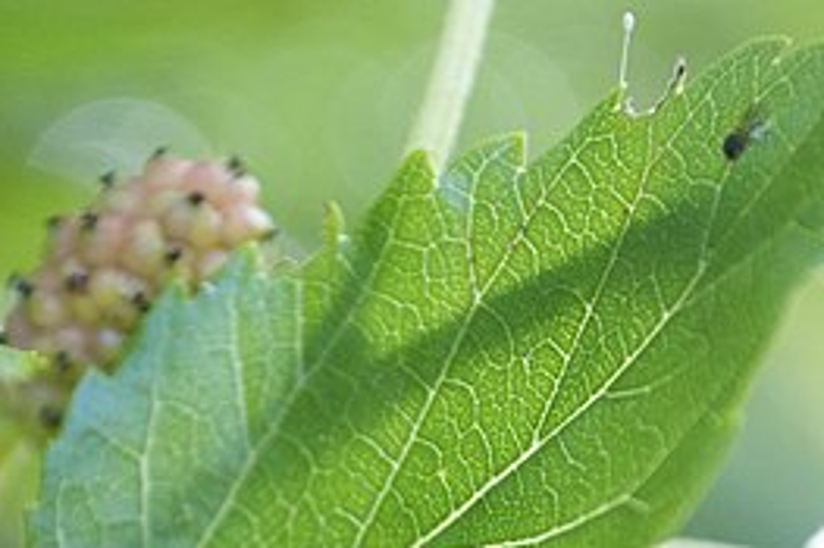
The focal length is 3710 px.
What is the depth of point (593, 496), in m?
0.168
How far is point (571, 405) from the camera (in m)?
0.168
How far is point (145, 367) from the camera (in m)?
0.175
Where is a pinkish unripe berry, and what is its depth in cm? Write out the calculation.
Location: (123, 270)
Edge pixels: (1, 389), (236, 161)
Apparent span = √((236 - 1)² + (389 - 161)²) = 327 px
Actual span ≈ 1.7 cm
Distance from the camera = focal length × actual span / apparent span = 3710 × 1.7 / 327 = 19.3 cm
